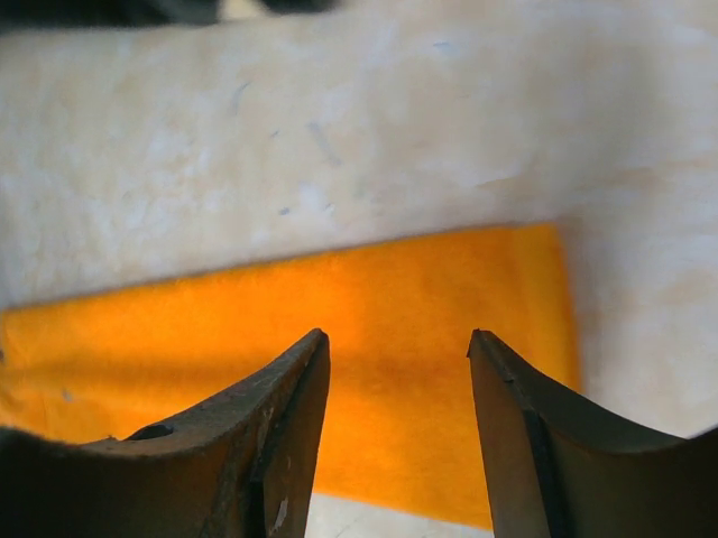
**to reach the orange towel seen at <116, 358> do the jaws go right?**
No.

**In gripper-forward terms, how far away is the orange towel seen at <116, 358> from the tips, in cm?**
7.9

